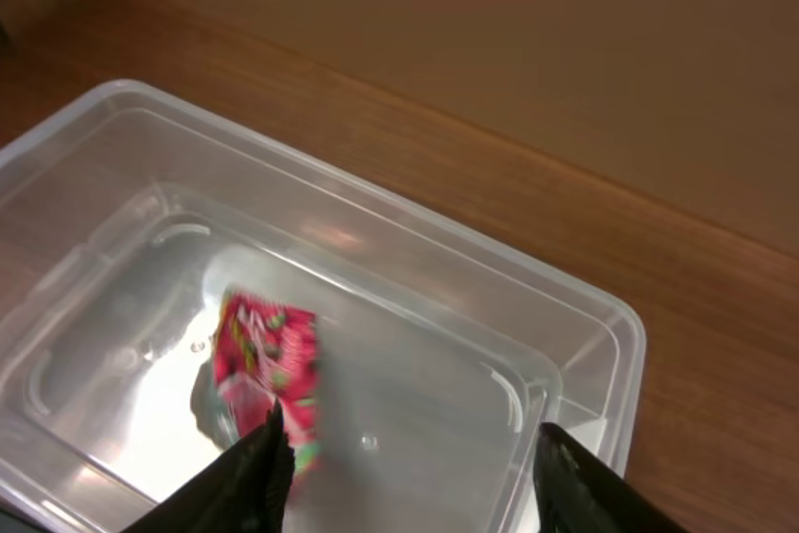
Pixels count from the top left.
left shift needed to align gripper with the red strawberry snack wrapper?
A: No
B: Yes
B: Yes
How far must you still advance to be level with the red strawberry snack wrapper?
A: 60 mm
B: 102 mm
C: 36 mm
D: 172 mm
D: 172 mm
